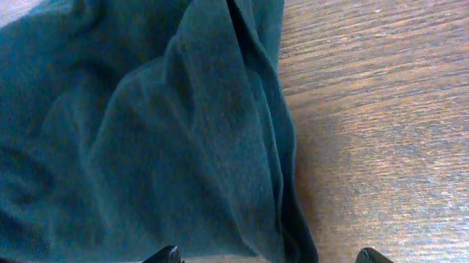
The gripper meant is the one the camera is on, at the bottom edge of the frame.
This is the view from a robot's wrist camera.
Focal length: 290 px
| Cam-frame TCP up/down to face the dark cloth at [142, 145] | Up |
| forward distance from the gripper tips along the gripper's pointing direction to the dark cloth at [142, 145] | 5.1 cm |
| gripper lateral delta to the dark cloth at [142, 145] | Left: 5.9 cm |
